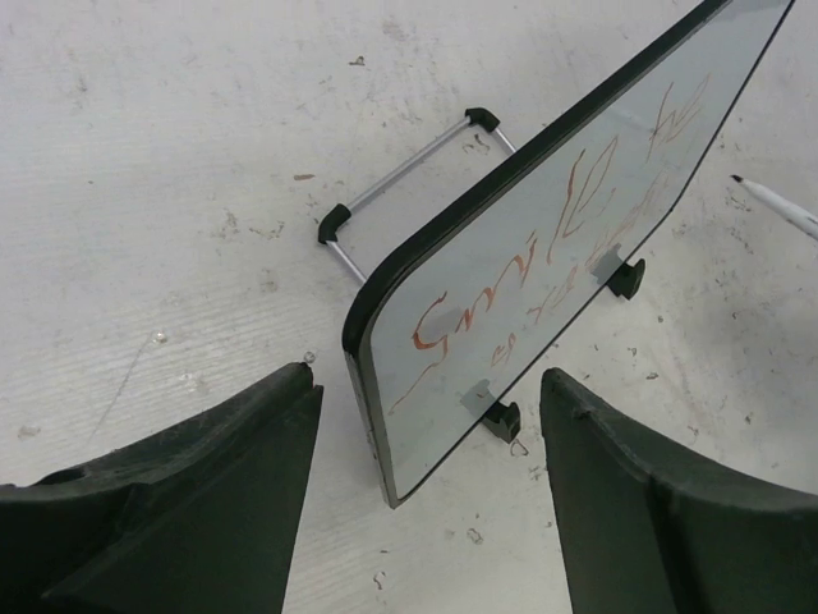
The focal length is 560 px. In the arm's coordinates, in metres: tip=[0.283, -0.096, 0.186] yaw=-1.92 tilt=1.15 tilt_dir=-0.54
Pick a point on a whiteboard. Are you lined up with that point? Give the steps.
Whiteboard: pixel (468, 301)
Where the gripper would land, going straight down: (400, 384)
Offset right in the image ≈ 0.019 m
Offset up in the image ≈ 0.027 m
Image right, in the arm's axes = (cos(yaw), sin(yaw)) = (cos(-1.92), sin(-1.92)) = (-0.342, -0.940)
Image up, in the arm's axes = (-sin(yaw), cos(yaw)) = (0.940, -0.342)
Move = offset right × image right + offset up × image up = 0.019 × (-0.342, -0.940) + 0.027 × (0.940, -0.342) = (0.019, -0.027) m
Goal = tip + move = (0.283, -0.096) + (0.019, -0.027) = (0.302, -0.123) m
Distance to move = √(0.019² + (-0.027)²) = 0.033 m
Lined up (within 0.02 m)? 0.033 ≥ 0.02, so no
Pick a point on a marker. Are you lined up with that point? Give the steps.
Marker: pixel (814, 227)
Where the gripper would land, going straight down: (400, 384)
Offset right in the image ≈ 0.251 m
Offset up in the image ≈ 0.103 m
Image right, in the arm's axes = (cos(yaw), sin(yaw)) = (cos(-1.92), sin(-1.92)) = (-0.342, -0.940)
Image up, in the arm's axes = (-sin(yaw), cos(yaw)) = (0.940, -0.342)
Move = offset right × image right + offset up × image up = 0.251 × (-0.342, -0.940) + 0.103 × (0.940, -0.342) = (0.011, -0.271) m
Goal = tip + move = (0.283, -0.096) + (0.011, -0.271) = (0.294, -0.367) m
Distance to move = √(0.011² + (-0.271)²) = 0.271 m
Lined up (within 0.02 m)? 0.271 ≥ 0.02, so no
